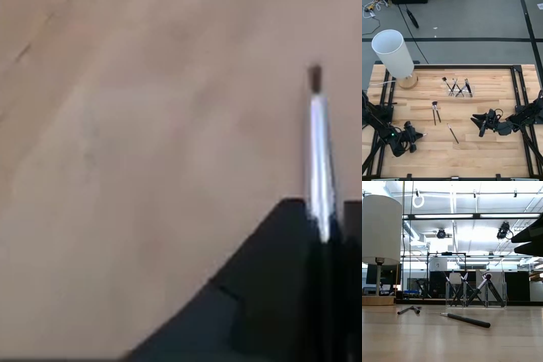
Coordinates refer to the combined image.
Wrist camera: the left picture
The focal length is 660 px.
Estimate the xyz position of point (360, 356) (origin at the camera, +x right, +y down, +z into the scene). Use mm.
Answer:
(25, 24, 92)

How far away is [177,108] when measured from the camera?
4.70 inches

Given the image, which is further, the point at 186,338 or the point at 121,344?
the point at 121,344

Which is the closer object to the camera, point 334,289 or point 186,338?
point 186,338

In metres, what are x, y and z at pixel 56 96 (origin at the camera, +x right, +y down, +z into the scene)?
(-0.022, -0.015, 0.121)

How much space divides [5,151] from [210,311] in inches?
2.36

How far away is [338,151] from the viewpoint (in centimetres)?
11.5

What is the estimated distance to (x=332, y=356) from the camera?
9.8cm

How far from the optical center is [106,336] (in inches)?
4.07

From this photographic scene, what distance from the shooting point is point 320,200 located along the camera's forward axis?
110 millimetres

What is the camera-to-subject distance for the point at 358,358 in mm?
94

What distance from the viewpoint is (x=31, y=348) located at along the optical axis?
0.338 ft

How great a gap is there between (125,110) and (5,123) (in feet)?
0.068

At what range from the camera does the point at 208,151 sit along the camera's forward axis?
116 mm

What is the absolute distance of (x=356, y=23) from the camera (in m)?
0.127

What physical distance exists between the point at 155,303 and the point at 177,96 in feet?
0.124

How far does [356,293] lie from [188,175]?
0.037m

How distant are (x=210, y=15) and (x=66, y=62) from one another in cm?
2.9

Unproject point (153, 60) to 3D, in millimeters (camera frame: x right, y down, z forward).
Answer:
(-5, -23, 124)
